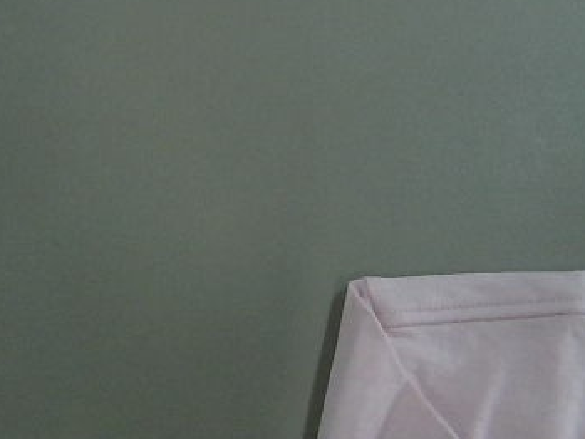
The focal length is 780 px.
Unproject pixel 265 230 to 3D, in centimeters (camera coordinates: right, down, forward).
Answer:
(-0.9, 0.4, 25.3)

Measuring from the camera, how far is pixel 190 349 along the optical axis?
0.23m

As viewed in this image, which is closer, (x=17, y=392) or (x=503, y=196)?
(x=17, y=392)

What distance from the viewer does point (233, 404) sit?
22.9 centimetres

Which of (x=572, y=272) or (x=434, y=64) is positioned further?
(x=434, y=64)

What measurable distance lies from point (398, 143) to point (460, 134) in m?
0.02

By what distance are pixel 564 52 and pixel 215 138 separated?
13.5cm

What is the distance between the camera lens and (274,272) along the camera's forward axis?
0.812ft

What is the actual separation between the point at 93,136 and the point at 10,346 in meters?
0.07

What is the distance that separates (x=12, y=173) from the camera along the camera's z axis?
0.811ft

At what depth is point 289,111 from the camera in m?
0.27

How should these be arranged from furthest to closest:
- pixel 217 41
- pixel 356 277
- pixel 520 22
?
pixel 520 22
pixel 217 41
pixel 356 277

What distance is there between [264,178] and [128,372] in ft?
0.26

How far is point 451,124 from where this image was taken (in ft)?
0.91

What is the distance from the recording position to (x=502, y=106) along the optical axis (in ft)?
0.94

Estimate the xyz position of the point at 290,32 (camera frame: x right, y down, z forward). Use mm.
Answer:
(-1, -68, 284)

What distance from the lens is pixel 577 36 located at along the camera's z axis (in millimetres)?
303

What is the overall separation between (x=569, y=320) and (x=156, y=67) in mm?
160

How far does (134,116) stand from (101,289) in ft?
0.20

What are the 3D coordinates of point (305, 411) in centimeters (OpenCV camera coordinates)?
(0.4, 5.7, 23.2)

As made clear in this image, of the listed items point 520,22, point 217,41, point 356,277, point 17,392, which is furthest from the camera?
point 520,22

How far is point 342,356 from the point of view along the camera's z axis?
23.8cm

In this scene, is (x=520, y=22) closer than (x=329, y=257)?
No
